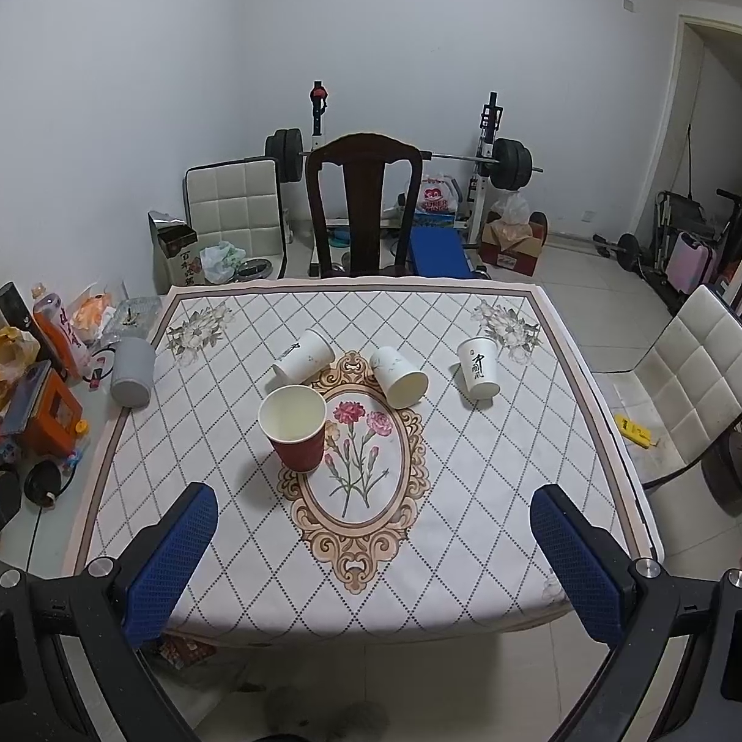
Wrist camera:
The white cup near (404, 383), compared to the red paper cup near (292, 414), appears on the right side in the image.
Shifting the grey cylinder near (132, 378) onto where the red paper cup near (292, 414) is means going, along the camera's axes, 12.0 inches to the right, 1.8 inches down and 2.8 inches back.
